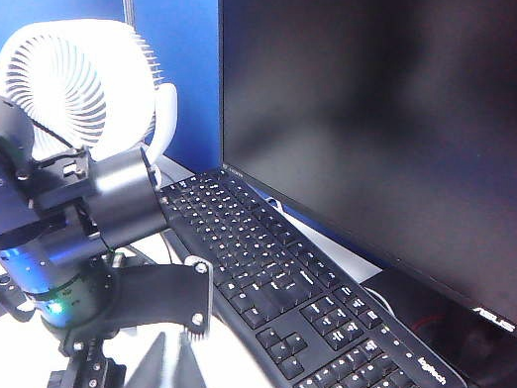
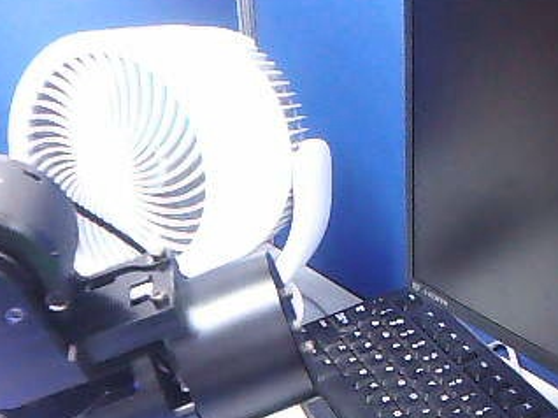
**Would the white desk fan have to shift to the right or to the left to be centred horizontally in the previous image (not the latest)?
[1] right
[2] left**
1

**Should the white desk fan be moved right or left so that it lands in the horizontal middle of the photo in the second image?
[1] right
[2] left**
1

